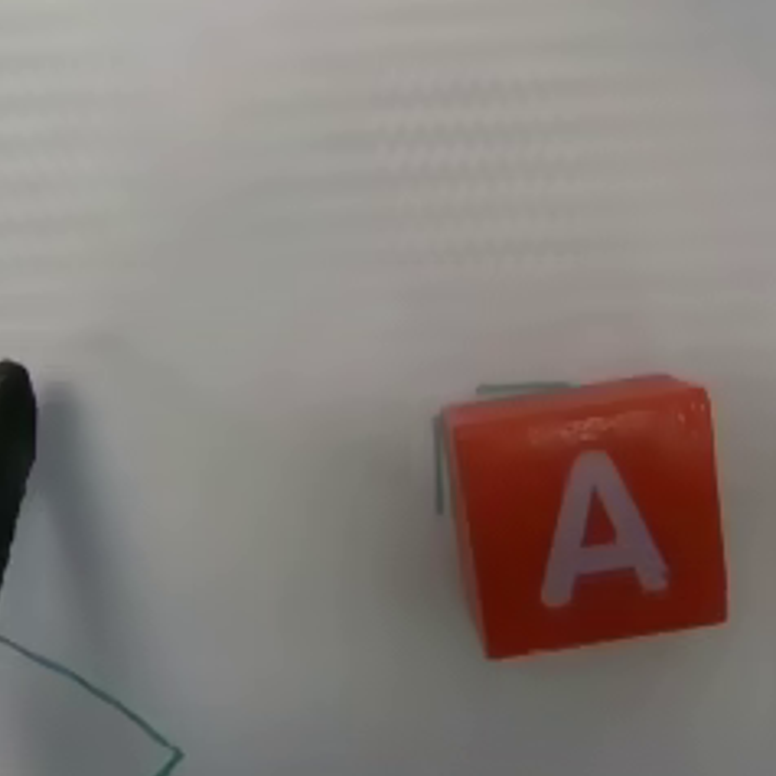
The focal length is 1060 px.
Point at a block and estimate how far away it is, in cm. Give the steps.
Pixel: (588, 490)
Endpoints: (458, 534), (716, 496)
Apparent size = sqrt((716 - 458)**2 + (534 - 496)**2) = 261 px
Physical size ~ 3.0 cm
Depth = focal length * physical size / apparent size = 1060 * 3.0 / 261 = 12.2 cm
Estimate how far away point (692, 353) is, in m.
0.135
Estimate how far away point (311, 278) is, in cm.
13.2
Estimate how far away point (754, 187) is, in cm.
13.2
